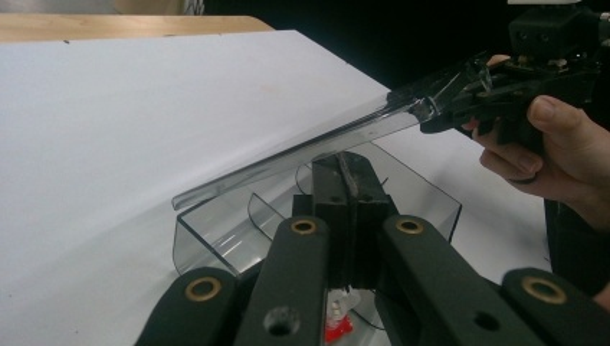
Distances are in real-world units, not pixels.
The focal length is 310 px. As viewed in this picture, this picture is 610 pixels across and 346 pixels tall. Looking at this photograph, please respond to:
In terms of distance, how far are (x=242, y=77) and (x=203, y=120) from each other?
115 millimetres

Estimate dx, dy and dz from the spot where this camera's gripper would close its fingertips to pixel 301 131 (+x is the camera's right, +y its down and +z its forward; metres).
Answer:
(-0.014, -0.046, 0.224)

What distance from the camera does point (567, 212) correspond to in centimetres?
33.2

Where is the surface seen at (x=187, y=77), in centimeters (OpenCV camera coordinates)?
(-12.7, -10.4, 33.6)

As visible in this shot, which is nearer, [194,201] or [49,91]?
[194,201]

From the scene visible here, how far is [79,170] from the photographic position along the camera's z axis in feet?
0.664

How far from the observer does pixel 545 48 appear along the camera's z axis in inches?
9.21

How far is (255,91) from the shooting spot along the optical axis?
367 millimetres

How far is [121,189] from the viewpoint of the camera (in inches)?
7.98

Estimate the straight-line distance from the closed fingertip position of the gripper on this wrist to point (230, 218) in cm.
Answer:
12.5

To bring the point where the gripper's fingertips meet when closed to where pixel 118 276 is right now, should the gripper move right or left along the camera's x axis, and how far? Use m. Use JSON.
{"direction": "left", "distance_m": 0.108}

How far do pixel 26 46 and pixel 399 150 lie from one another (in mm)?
387

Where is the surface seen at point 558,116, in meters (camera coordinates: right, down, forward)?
(0.186, -0.042, 0.227)

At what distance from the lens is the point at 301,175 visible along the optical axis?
0.272 metres

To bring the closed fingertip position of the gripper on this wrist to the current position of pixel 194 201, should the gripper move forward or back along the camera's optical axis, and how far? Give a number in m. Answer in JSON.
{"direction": "forward", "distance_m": 0.052}

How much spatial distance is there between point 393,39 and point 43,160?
0.621 meters

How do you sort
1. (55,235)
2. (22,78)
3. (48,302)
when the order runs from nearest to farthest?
(48,302) < (55,235) < (22,78)

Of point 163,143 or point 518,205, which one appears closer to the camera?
point 163,143

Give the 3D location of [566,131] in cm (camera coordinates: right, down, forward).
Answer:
(19.9, -3.1, 23.6)

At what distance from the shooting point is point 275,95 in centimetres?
37.8

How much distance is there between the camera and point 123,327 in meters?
0.146

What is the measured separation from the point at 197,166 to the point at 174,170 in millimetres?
18

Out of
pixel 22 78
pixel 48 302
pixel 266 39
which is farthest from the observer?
pixel 266 39

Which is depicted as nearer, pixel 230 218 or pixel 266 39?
pixel 230 218

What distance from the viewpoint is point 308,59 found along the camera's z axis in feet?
1.666

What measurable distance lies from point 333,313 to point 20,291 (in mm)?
151

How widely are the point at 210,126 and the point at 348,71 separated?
32.4 centimetres
